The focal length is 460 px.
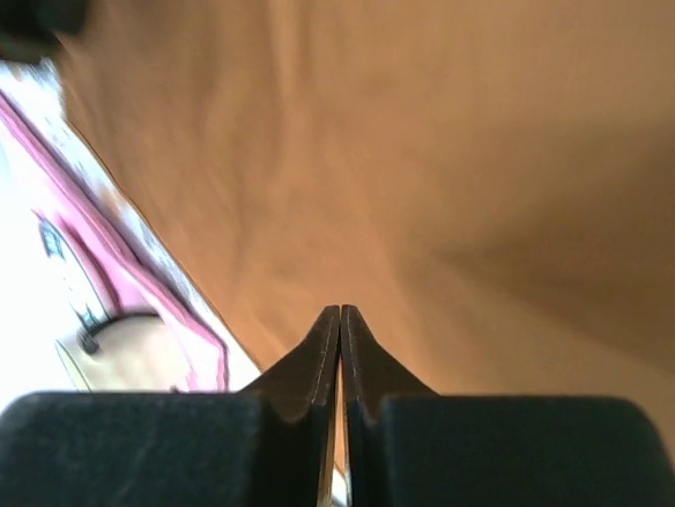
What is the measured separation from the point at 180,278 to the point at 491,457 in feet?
1.163

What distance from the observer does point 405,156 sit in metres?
0.159

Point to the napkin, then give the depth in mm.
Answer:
(495, 147), 134 mm

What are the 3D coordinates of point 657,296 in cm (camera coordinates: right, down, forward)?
(8.5, 1.2, 11.8)

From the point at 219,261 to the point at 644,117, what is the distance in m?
0.246

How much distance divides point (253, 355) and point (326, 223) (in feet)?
0.512

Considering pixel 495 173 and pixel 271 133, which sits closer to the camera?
pixel 495 173

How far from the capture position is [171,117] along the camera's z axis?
26.6cm

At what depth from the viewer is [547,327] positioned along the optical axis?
0.145 meters

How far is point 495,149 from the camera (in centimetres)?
13.4

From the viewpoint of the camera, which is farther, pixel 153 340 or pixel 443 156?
pixel 153 340

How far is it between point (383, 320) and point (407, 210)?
0.058 metres

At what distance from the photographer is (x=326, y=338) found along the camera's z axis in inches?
4.30

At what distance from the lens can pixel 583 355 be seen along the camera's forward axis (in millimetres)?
140

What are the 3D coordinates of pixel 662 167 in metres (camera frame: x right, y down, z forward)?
(0.078, -0.021, 0.106)

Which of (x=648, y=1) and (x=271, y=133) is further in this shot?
(x=271, y=133)

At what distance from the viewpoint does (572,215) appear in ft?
0.412

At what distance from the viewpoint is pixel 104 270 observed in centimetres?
48.8
